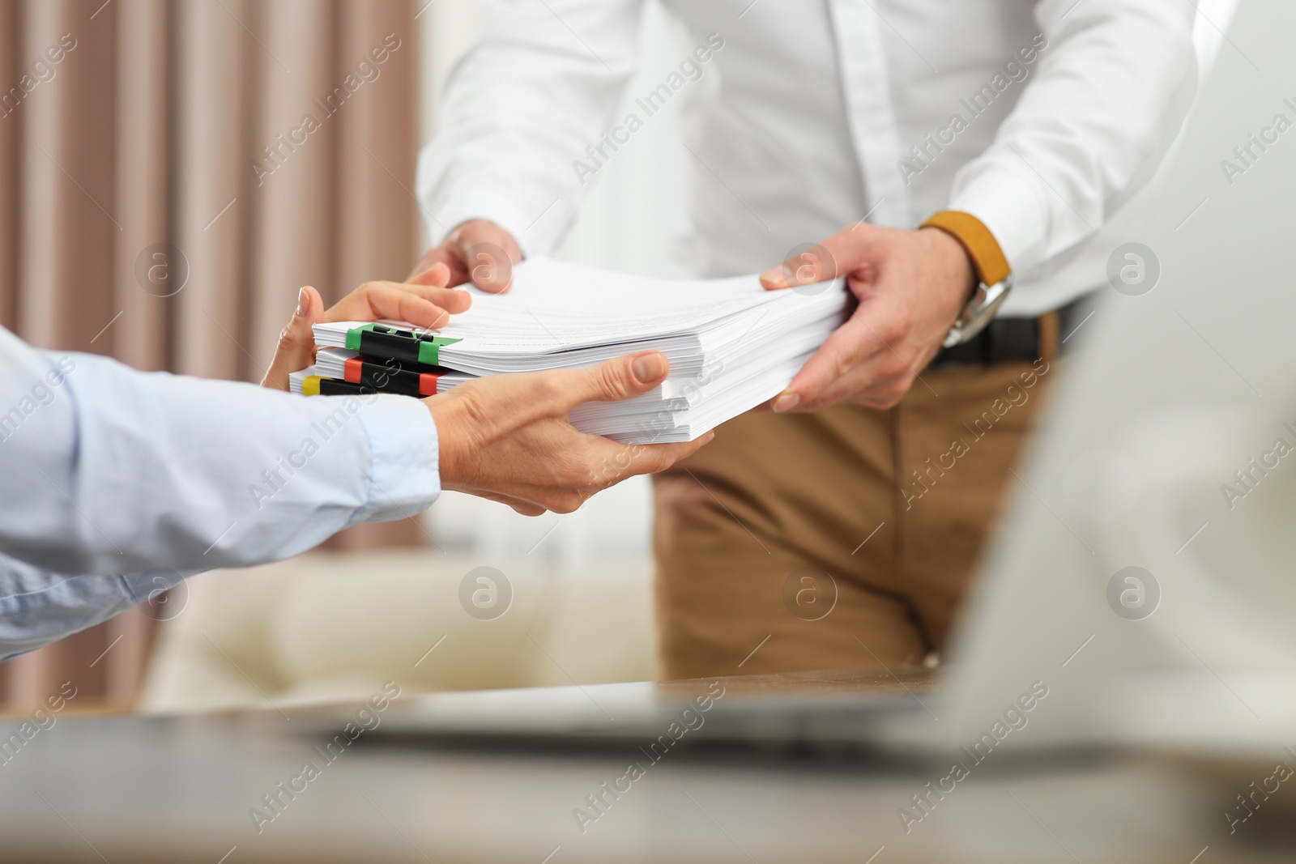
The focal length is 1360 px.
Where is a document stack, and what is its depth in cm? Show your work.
Position in the image: (593, 332)
Edges: (293, 378), (841, 320)
Size in the image = √((841 − 293)² + (378 − 320)²) = 551 px
Actual size ≈ 34.4 cm
Depth = focal length × actual size / size in the image = 1360 × 34.4 / 551 = 84.9 cm
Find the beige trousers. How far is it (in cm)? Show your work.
Position in the image: (837, 527)
Edges: (662, 628), (1055, 376)
Size in the image = √((1055 − 662)² + (628 − 376)²) = 467 px
Actual size ≈ 41.1 cm
Depth = focal length × actual size / size in the image = 1360 × 41.1 / 467 = 119.7 cm
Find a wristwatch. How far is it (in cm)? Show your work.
Position in the image: (984, 272)
Edges: (969, 213), (982, 329)
Size in the image = √((982 − 969)² + (329 − 213)²) = 117 px
Actual size ≈ 9.0 cm
Depth = focal length × actual size / size in the image = 1360 × 9.0 / 117 = 104.6 cm
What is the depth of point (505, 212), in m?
1.123
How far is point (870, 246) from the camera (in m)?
0.978
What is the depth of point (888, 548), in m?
1.201
